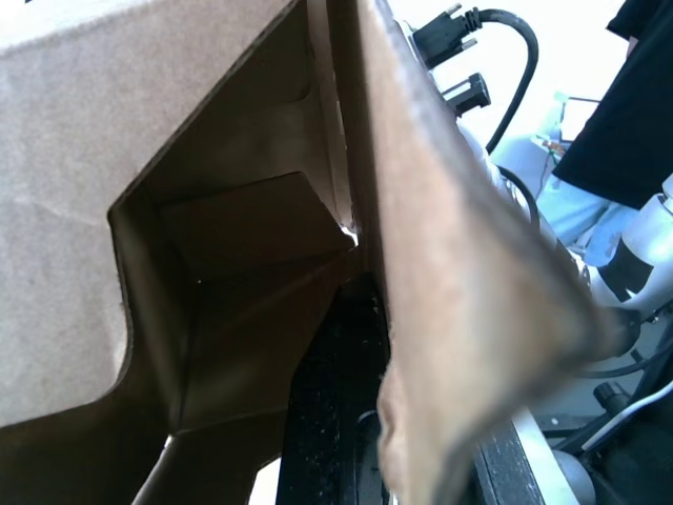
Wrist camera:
Can you tell how far the surface at (536, 290) is from the camera, in inches? Answer: About 1.6 inches.
Where along the depth axis is the surface at (452, 475), counting from the camera, in inches? Answer: About 1.9 inches.
Looking at this photo, what's the depth of the surface at (365, 419), in inches? Answer: About 2.4 inches.
Identify the one closer to the camera: the surface at (600, 283) or the surface at (332, 400). Answer: The surface at (332, 400).
How far is the surface at (536, 290) from the surface at (332, 400), in inches? Answer: About 1.3 inches.
Where along the depth axis is the surface at (464, 436), counting from the camera, in inches? Answer: About 1.8 inches.
